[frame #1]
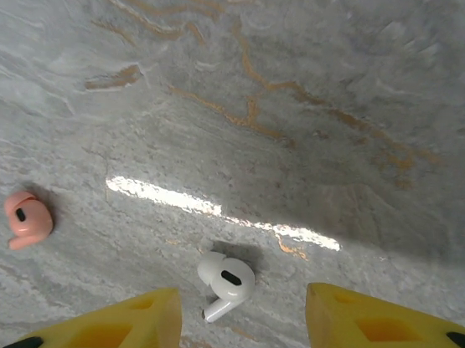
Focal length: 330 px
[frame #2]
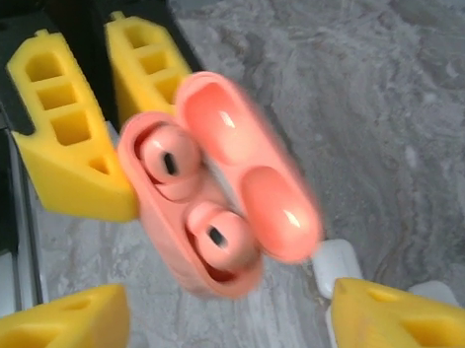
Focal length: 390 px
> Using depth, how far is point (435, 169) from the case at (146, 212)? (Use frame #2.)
It's about 44.5 cm.
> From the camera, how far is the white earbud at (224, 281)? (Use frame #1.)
11.6 cm.
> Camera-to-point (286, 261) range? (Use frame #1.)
Roughly 12.3 cm.
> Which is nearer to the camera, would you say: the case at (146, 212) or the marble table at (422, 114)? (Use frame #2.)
The case is closest.
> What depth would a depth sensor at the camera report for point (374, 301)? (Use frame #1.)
The camera is 7.7 cm from point (374, 301).
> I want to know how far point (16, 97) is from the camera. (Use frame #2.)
The depth is 11.2 cm.
